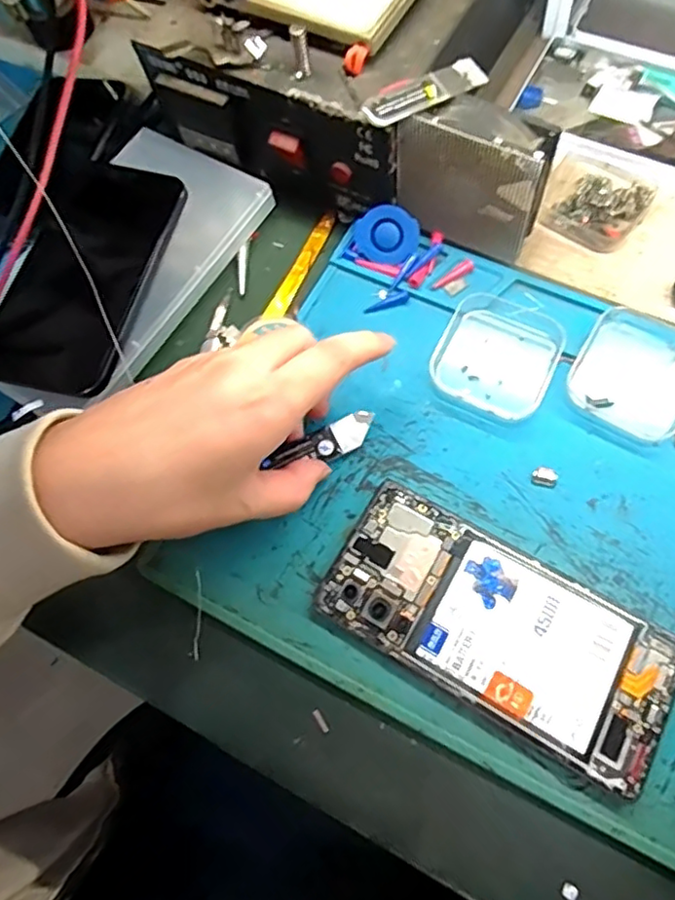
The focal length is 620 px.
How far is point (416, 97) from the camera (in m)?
0.313
